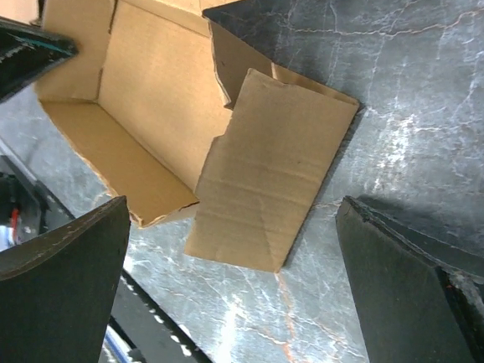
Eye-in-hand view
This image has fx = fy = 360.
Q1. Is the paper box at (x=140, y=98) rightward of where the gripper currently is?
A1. nope

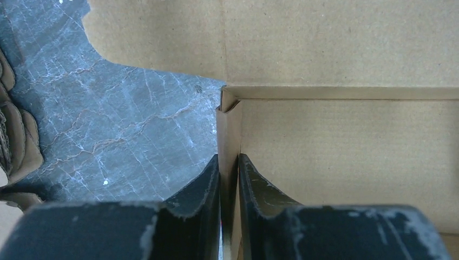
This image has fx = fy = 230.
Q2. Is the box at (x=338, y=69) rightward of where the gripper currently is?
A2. yep

